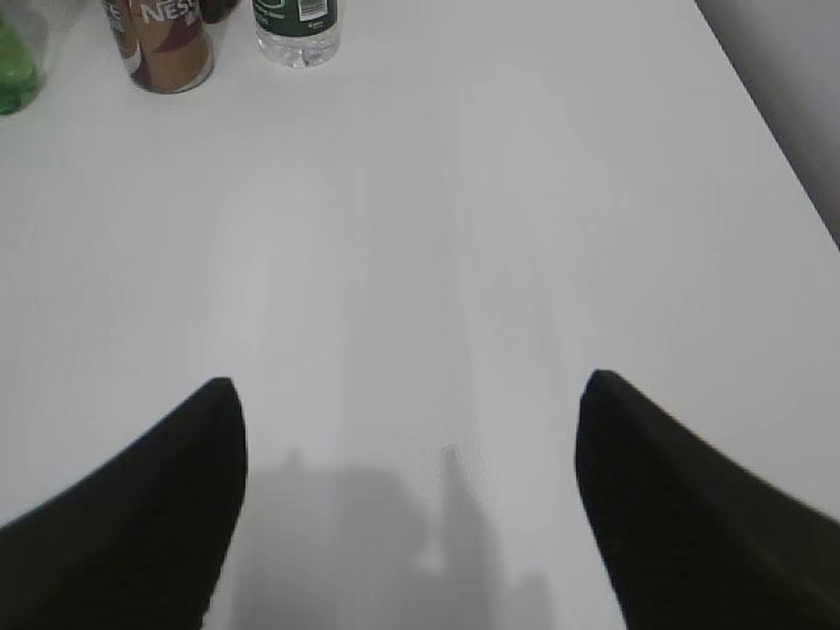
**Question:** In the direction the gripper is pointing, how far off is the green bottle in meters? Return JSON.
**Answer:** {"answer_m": 0.327}

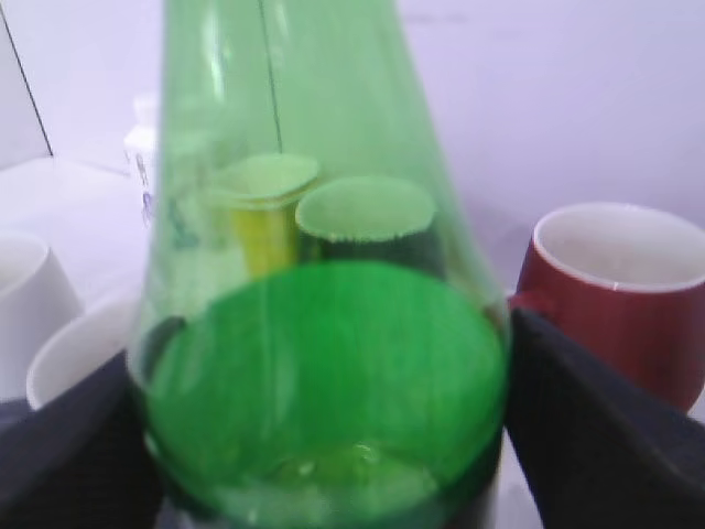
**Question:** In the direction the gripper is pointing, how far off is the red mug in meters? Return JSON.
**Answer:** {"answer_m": 0.102}

